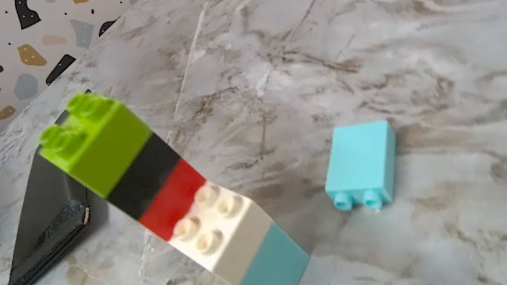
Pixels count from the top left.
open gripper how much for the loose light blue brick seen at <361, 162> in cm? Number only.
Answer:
3.4
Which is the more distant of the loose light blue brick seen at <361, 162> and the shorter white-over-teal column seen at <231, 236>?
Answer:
loose light blue brick
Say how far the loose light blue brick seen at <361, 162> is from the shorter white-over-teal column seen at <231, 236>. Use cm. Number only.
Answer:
7.8
